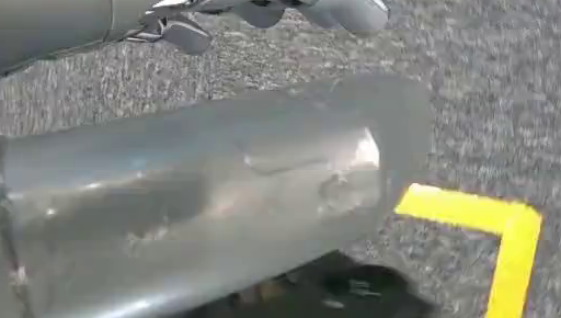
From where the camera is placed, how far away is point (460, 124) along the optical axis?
2.218ft

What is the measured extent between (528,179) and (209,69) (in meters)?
0.491

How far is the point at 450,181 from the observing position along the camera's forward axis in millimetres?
688

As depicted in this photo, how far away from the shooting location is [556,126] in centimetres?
65.8

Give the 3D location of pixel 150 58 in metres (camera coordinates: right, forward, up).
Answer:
(-0.206, 0.731, 0.159)

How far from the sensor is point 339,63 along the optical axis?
2.264 feet

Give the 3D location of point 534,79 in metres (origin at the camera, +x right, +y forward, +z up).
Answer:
(0.353, 0.655, 0.111)

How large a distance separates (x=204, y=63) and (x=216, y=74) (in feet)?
0.085

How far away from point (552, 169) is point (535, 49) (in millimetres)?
169

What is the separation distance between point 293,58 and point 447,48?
0.222m

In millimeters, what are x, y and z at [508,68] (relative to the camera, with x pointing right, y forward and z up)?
(320, 658, 127)

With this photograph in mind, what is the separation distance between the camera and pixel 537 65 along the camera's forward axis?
0.652 m

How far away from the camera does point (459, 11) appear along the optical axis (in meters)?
0.659

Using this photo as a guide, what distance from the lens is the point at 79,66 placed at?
0.751m

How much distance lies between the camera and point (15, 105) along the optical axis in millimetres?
773

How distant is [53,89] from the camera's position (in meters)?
0.761
